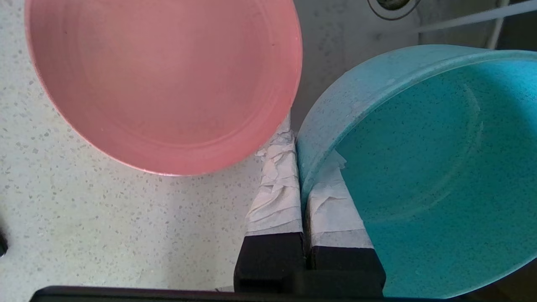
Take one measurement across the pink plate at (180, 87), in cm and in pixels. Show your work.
Actual size ≈ 19.6 cm
Edges: (43, 87), (297, 87)
Size in pixels = 297 − 43 = 254 px
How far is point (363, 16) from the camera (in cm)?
47.7
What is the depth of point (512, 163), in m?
0.150
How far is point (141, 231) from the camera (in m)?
0.288
